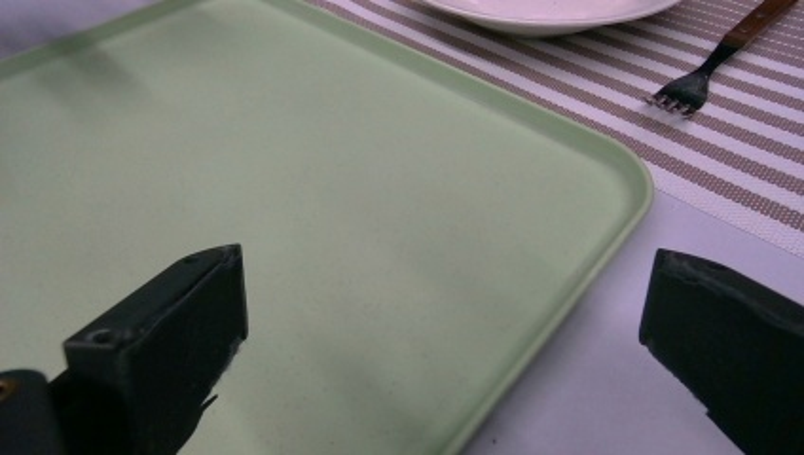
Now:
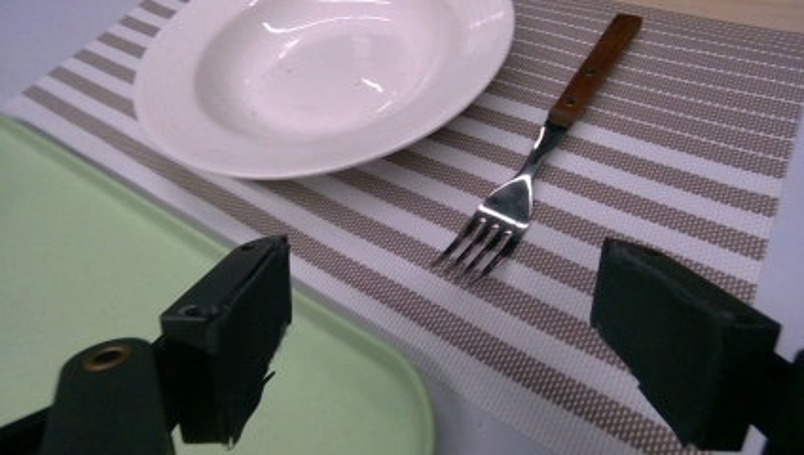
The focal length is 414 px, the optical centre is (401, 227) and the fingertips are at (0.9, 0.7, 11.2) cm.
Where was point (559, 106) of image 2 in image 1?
[732, 32]
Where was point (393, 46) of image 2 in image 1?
out of view
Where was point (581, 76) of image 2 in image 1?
[752, 17]
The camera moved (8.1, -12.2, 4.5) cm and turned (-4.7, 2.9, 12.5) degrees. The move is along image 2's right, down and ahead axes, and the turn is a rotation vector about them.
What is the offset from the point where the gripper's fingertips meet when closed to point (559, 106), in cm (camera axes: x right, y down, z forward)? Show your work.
Same point in image 1: (732, 32)
Lens distortion: small
With the camera's turn undone = (732, 32) rotated by (4.7, -2.9, -12.5) degrees = (661, -70)
Shift in y = -70 − 106 = -176 px
Pixels from centre = -70 − 227 = -297 px
Depth = (focal length × move down − pixels from centre × move ahead) / shift = (414 × (-12.2) − (-297) × 4.5) / (-176) = (-5050.8 − (-1336.5)) / (-176) = -3714.3 / (-176) = 21.1 cm
Right of the camera = (x − centre x) × depth / focal length = (559 − 401) × 21.1 / 414 = 8.1 cm
Down from the camera = (y − centre y) × depth / focal length = (106 − 227) × 21.1 / 414 = -6.2 cm
Offset = (right, down, depth) − fingertips = (8.1, -6.2, 21.1) − (0.9, 0.7, 11.2) = (7.2, -6.9, 9.9) cm
If I closed now, would that point be between the fingertips? no
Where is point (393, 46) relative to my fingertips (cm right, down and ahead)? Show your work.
Same point in image 1: out of view, so can't triangulate
Depth by eye ≈ 25.6 cm
Right of the camera = (x − centre x) × depth / focal length = (393 − 401) × 25.6 / 414 = -0.5 cm
Down from the camera = (y − centre y) × depth / focal length = (46 − 227) × 25.6 / 414 = -11.2 cm
Offset = (right, down, depth) − fingertips = (-0.5, -11.2, 25.6) − (0.9, 0.7, 11.2) = (-1.4, -11.9, 14.4) cm
If I closed now, would that point be between the fingertips? no
